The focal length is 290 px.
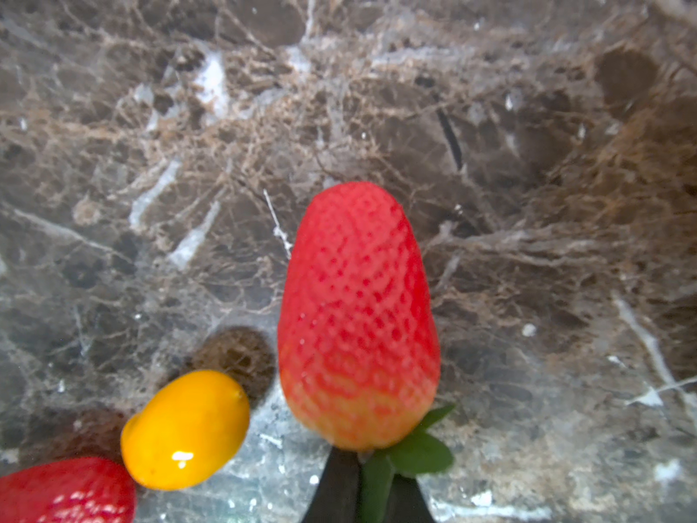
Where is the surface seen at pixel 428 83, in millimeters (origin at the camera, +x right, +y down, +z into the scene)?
(23, -46, 80)

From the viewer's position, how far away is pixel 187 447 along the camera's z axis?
8.1 centimetres

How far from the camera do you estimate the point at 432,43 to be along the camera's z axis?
0.256 ft

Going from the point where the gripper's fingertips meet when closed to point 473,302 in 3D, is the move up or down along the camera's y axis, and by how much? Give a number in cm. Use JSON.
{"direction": "up", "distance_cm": 3.8}

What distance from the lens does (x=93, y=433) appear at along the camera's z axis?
10.8cm

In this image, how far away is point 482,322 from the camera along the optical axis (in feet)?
0.292

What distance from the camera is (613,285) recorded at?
83 mm

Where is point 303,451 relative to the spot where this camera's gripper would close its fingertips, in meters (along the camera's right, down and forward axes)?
(-0.021, 0.011, 0.007)

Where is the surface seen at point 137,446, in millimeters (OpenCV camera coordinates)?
(-58, 48, 86)

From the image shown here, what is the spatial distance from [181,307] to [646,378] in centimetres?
15.0

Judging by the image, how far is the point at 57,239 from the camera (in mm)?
97

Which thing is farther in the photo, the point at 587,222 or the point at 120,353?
the point at 120,353

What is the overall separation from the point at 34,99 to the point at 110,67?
25 mm

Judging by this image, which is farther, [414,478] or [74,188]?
[74,188]

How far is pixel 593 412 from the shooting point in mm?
90

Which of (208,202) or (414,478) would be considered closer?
(414,478)

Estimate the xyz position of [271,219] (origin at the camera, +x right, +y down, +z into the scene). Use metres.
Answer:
(-0.023, -0.012, 0.090)

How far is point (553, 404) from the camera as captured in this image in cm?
9.1

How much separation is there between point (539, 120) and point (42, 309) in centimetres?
16.2

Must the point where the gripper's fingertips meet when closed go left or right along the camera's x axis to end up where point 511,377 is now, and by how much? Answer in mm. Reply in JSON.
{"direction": "right", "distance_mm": 47}

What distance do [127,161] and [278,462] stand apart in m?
0.102

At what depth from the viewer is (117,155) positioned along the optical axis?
0.299 ft

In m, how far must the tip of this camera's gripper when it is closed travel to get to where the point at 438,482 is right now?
0.033

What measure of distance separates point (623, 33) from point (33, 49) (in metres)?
0.163

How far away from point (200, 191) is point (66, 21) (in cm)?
5.5
